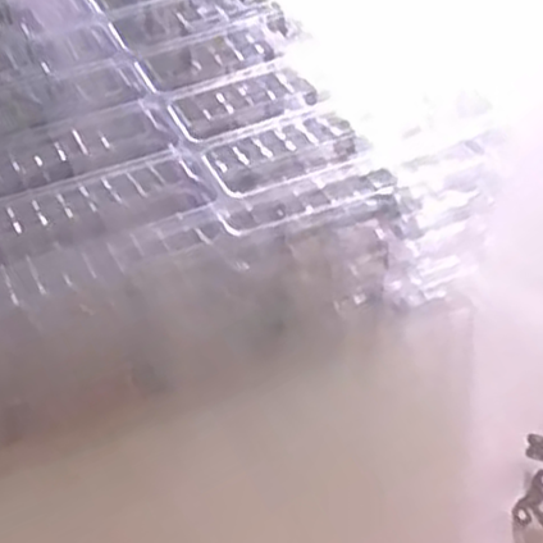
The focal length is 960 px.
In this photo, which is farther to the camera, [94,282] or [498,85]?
[498,85]

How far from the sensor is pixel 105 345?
0.522 metres

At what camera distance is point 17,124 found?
0.598 m

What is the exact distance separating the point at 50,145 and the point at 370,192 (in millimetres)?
198

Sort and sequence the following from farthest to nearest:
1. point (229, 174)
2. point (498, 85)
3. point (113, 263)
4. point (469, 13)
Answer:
point (469, 13) > point (498, 85) > point (229, 174) > point (113, 263)

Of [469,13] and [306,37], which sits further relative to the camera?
[469,13]

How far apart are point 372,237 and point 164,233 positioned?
0.451ft

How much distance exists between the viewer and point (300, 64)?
0.606m

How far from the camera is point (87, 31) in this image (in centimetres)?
63.9

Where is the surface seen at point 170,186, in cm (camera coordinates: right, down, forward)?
(-5.8, -4.9, 54.9)

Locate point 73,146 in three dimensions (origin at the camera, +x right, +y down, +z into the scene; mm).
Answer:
(-122, -77, 581)

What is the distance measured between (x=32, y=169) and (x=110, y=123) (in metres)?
0.055

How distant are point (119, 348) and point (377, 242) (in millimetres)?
163

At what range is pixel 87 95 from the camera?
1.971ft

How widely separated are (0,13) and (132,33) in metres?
0.107

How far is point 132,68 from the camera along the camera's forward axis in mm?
589

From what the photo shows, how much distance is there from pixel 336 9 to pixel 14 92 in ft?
0.931

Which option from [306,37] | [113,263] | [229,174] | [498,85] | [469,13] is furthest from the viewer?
[469,13]

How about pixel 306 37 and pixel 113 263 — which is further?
pixel 306 37

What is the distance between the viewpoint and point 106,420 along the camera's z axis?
1.816 ft

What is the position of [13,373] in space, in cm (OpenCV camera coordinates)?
(-13.6, 5.4, 49.7)

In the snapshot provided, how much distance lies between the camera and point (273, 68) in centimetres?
60.1

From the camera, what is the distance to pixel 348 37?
729 mm
